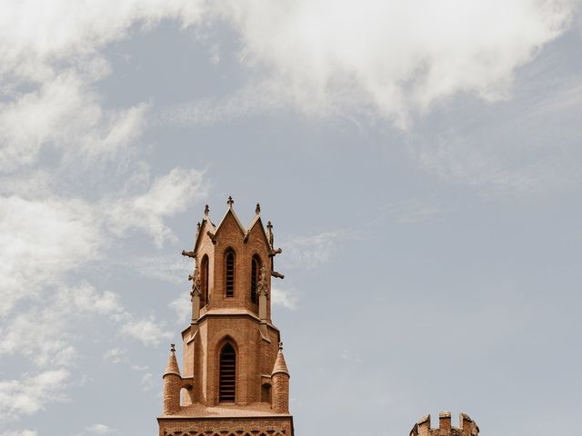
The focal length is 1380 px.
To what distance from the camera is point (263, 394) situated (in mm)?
62469

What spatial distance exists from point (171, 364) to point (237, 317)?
4.06 metres

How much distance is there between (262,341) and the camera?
64250 millimetres

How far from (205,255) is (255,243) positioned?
246cm

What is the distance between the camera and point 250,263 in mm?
66375

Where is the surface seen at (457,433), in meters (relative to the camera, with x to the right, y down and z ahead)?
(6.34, 8.21, 52.50)

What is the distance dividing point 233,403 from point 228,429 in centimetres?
198

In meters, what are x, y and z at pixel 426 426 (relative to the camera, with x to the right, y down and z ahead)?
(5.16, 7.97, 52.72)

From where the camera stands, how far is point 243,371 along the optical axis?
6259 centimetres

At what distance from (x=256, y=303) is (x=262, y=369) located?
12.9 feet

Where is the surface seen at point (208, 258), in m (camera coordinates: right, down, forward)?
(-3.99, 1.96, 66.88)

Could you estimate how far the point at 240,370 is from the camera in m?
62.8

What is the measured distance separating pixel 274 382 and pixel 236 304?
509 centimetres

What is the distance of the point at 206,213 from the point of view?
2712 inches

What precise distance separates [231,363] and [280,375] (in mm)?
2960

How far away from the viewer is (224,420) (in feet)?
197

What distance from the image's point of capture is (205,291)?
66250 mm

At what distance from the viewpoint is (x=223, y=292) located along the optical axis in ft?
215
